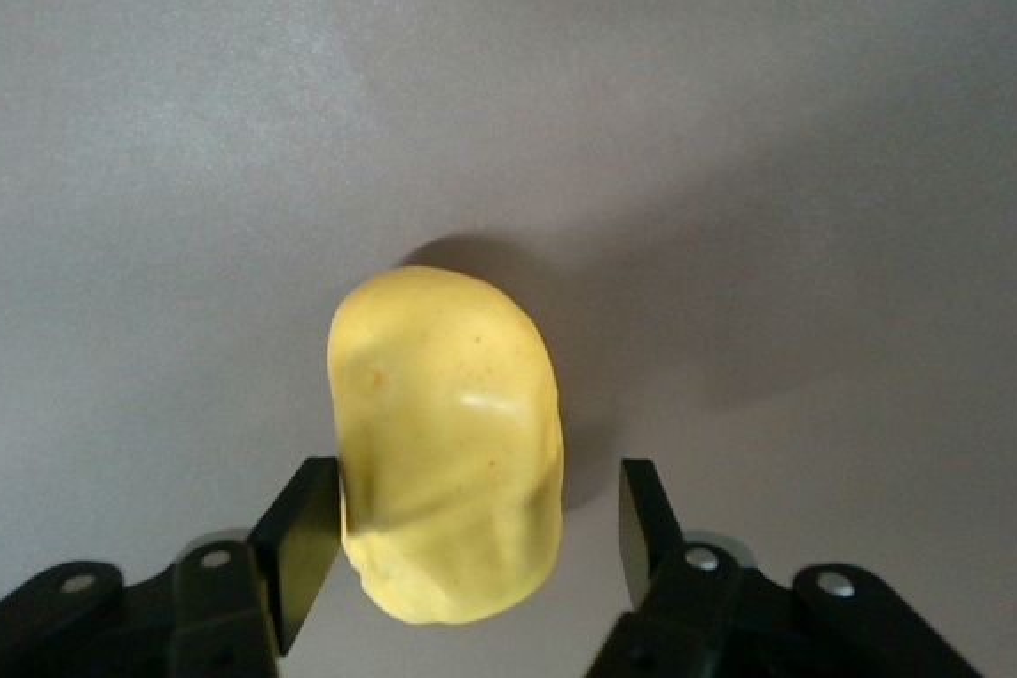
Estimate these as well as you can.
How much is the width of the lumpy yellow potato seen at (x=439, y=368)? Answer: I'd put it at 5.1 cm.
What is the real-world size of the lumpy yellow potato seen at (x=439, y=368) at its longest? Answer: It comes to about 8.3 cm.
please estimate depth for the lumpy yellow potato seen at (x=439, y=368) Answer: Somewhere near 15.1 cm.
